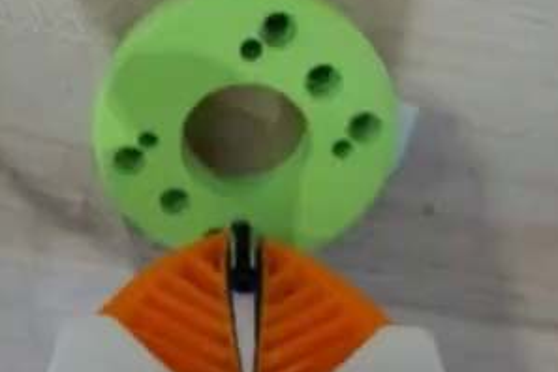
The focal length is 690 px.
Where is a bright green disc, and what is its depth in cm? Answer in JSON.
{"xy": [247, 31], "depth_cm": 18.5}
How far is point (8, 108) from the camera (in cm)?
21.6
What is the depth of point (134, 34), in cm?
18.8
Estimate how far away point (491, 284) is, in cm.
25.5
